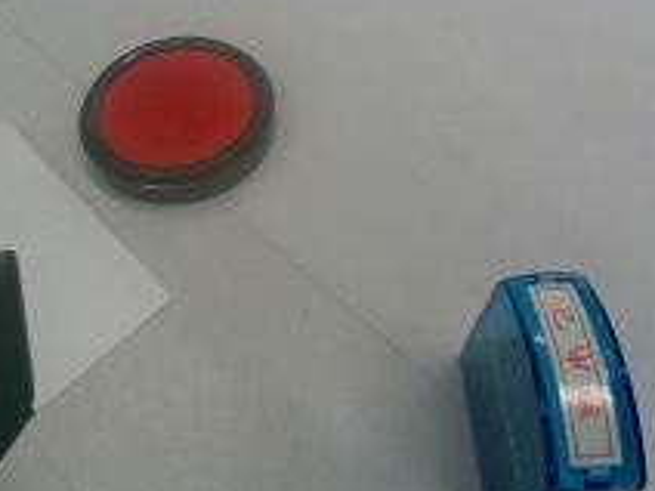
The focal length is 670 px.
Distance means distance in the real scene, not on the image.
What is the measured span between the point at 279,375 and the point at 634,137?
149 mm

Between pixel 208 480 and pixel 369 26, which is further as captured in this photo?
pixel 369 26

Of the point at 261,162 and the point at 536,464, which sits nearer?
the point at 536,464

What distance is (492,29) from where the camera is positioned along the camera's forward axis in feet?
0.875

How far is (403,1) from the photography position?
27.6 cm

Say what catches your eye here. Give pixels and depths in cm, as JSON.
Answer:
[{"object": "blue stamp", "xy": [551, 402], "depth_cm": 13.3}]

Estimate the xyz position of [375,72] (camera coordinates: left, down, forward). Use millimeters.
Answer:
(-18, -66, 256)

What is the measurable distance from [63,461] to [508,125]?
18.1 cm

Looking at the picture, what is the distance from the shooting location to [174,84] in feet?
0.784

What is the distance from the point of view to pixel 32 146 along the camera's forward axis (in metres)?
0.242

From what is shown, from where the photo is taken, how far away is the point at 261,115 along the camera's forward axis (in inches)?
9.06

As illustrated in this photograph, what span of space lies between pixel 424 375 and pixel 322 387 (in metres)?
0.030

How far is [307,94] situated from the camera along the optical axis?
251 millimetres

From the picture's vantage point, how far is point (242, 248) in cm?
21.8

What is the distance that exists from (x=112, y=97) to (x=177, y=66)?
0.026 m

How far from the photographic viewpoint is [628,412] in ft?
0.436

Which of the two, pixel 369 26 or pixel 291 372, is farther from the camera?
pixel 369 26

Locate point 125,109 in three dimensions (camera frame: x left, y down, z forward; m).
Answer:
(0.072, -0.048, 0.233)
